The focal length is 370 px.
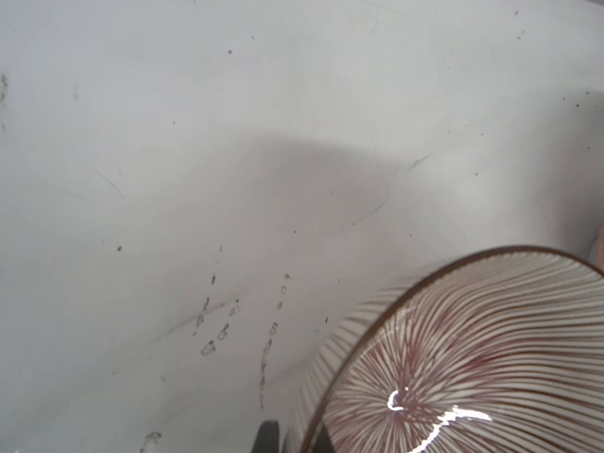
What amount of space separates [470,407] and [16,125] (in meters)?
0.185

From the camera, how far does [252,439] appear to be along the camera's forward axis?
136mm

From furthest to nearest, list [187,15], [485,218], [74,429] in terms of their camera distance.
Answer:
[485,218], [187,15], [74,429]

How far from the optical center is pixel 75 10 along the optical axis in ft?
0.461

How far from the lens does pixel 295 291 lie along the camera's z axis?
5.83 inches

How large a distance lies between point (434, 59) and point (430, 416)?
15.1cm

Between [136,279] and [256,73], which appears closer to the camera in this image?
[136,279]

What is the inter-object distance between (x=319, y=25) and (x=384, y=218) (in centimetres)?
8.7

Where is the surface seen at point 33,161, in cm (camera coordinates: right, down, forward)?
(-9.6, -2.1, 12.9)

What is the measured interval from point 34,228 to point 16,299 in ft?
0.076

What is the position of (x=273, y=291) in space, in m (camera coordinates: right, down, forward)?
(-0.012, 0.024, 0.146)

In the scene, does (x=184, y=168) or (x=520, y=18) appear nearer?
(x=184, y=168)

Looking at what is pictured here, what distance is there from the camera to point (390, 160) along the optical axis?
0.169 m

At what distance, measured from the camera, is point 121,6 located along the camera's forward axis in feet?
0.478

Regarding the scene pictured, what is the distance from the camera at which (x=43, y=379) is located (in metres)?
0.120

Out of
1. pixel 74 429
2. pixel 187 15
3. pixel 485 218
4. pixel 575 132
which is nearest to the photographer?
pixel 74 429

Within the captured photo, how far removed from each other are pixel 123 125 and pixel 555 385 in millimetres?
172

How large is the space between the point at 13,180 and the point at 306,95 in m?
0.115

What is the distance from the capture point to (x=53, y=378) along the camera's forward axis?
0.121 meters

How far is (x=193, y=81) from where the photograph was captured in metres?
0.149

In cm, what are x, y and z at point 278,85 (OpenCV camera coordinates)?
(-1.0, -5.6, 15.9)

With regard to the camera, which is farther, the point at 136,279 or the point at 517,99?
the point at 517,99

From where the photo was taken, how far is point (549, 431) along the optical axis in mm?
121
